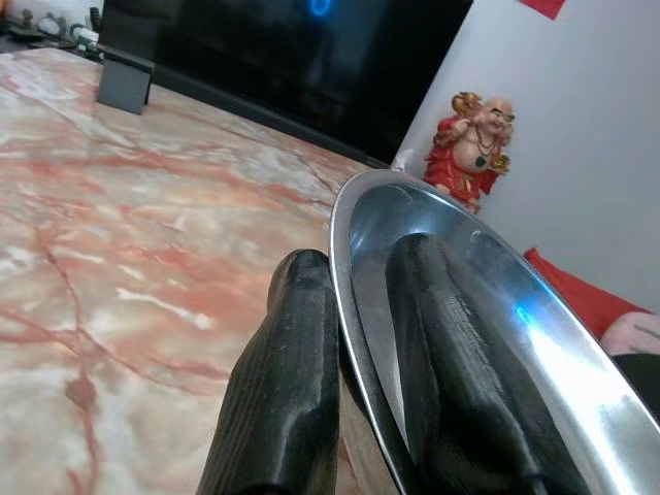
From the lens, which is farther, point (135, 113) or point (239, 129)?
point (239, 129)

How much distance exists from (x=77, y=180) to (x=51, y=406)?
27.0 cm

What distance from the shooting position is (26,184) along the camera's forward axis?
14.82 inches

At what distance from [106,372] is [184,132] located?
50.3cm

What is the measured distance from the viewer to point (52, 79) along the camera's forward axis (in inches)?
25.09

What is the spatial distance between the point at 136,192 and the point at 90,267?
0.147 metres

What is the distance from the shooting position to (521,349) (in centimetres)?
20.5

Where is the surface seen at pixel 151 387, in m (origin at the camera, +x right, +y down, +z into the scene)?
(-0.111, 0.086, 0.253)

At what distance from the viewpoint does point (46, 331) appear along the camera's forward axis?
257mm

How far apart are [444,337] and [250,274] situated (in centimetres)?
34.7

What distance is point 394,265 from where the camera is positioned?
0.315 ft

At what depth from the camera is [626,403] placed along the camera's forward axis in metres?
0.185

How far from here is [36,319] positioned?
0.859 ft

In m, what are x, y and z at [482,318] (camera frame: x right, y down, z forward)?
(0.024, 0.012, 0.068)

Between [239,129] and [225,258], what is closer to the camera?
[225,258]

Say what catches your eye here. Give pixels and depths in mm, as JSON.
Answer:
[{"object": "steel bowl", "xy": [557, 356], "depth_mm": 203}]

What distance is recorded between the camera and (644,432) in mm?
177

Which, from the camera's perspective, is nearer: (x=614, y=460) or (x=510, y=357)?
(x=510, y=357)
